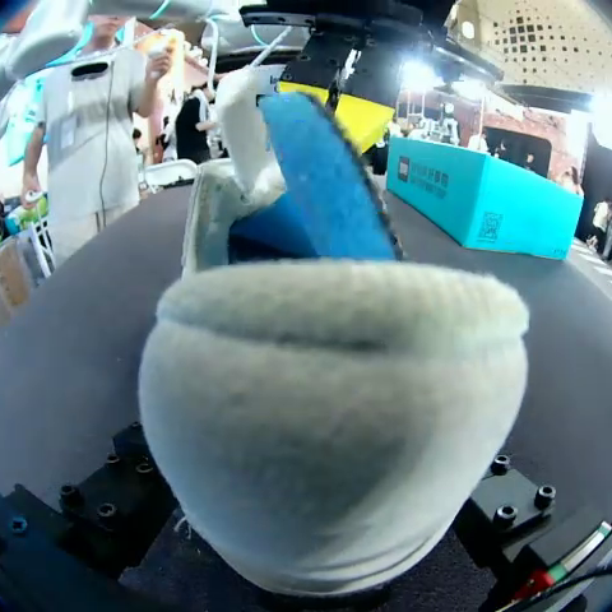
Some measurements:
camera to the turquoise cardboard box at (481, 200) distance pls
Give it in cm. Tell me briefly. About 28.4 cm from the camera.
